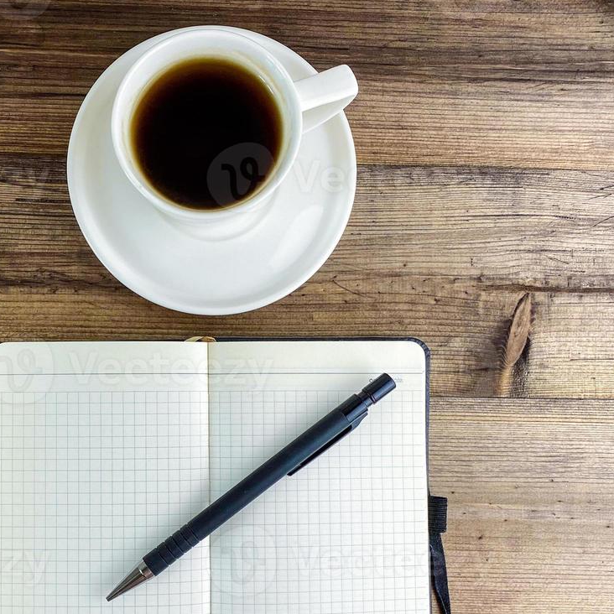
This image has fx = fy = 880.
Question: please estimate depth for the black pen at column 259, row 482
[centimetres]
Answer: 35.4 cm.

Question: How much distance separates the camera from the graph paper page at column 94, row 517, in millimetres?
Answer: 366 mm.

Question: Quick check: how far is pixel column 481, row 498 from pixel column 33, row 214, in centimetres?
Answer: 23.5 cm.

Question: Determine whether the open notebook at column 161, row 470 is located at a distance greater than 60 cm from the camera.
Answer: No.

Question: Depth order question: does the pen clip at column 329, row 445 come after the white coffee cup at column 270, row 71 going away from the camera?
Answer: Yes.

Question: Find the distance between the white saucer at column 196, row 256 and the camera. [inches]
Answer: 13.4 in.

